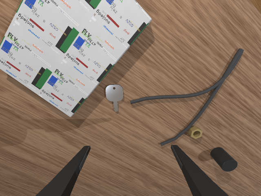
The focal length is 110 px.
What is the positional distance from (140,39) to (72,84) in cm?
11.8

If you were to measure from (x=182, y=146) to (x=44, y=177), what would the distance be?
0.978ft

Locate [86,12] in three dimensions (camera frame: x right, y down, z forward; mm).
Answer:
(-53, -104, 139)

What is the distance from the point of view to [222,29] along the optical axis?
160 mm

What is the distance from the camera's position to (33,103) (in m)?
0.192

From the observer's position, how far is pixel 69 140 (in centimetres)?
21.7

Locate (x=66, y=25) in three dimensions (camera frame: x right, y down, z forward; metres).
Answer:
(-0.079, -0.090, 0.143)

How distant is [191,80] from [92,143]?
8.26 inches

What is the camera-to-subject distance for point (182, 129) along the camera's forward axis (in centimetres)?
21.3

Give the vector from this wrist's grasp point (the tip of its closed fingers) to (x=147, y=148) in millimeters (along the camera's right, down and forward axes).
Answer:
(33, 47, 101)

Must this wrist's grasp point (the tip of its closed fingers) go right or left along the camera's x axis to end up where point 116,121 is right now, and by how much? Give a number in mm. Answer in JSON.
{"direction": "left", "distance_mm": 25}

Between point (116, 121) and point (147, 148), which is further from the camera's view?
point (147, 148)

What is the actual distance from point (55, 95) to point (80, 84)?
0.043 meters

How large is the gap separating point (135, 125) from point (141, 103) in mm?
44

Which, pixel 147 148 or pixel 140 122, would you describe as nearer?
pixel 140 122

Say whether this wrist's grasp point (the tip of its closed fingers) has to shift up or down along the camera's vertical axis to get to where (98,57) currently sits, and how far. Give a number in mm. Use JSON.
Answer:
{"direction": "up", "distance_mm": 108}

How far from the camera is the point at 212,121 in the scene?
0.209 metres

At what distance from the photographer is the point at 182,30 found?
160mm

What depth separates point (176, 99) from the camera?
0.194 m

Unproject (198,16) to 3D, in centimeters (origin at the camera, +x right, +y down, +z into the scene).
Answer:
(9.2, -11.0, 15.5)

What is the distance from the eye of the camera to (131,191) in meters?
0.267

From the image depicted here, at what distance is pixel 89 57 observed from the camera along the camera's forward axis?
0.512 feet

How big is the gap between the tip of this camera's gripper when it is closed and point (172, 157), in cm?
15.5

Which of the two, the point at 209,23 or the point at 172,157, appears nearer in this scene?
the point at 209,23
